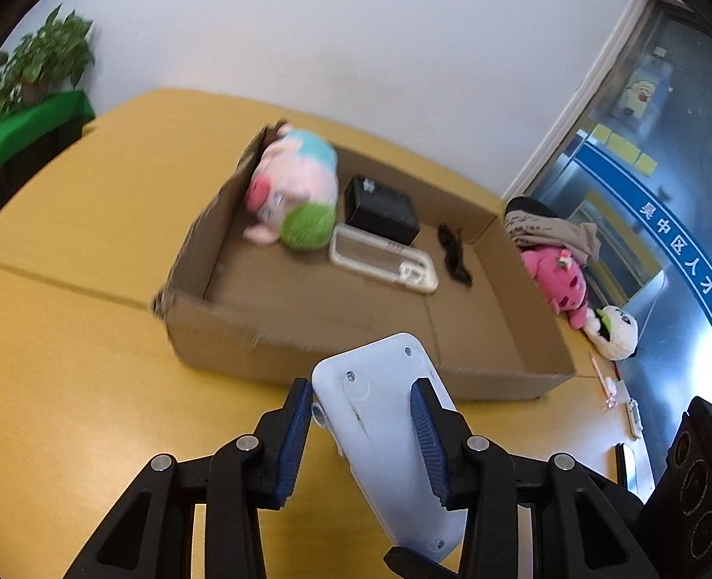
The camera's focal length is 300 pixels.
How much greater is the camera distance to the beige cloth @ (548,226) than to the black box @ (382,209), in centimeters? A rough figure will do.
About 25cm.
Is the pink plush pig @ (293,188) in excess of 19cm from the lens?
Yes.
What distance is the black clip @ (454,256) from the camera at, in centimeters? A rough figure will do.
About 46cm.
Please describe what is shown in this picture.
A black robotic gripper is positioned with a flat white object between its fingers above a yellow table, on which an open cardboard box contains a plush toy, a black box, a clear case and a small black item, with further plush toys to the right.
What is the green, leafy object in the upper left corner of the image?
It is a plant.
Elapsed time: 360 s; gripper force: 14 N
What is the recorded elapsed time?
The recorded elapsed time is 360 s.
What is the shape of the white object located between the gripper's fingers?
It is rectangular with rounded corners.
